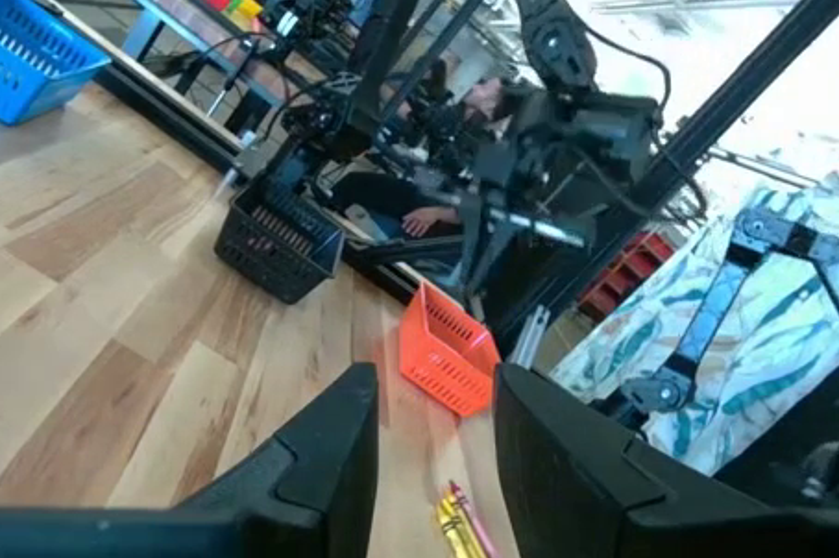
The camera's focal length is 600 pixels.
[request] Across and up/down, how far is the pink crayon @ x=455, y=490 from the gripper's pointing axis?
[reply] The alignment correction needed for the pink crayon @ x=455, y=490 in the tool frame is 4.2 centimeters to the right and 26.3 centimeters down.
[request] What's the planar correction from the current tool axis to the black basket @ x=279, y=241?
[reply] You'd move 10.8 centimeters to the left and 8.5 centimeters down.
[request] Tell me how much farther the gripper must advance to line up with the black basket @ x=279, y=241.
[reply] The black basket @ x=279, y=241: 41.3 centimeters.
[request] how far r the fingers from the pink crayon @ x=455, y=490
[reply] About 40.3 centimeters.
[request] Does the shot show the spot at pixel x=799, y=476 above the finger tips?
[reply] No.
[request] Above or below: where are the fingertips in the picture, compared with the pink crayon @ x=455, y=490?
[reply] The fingertips appear above the pink crayon @ x=455, y=490 in the picture.
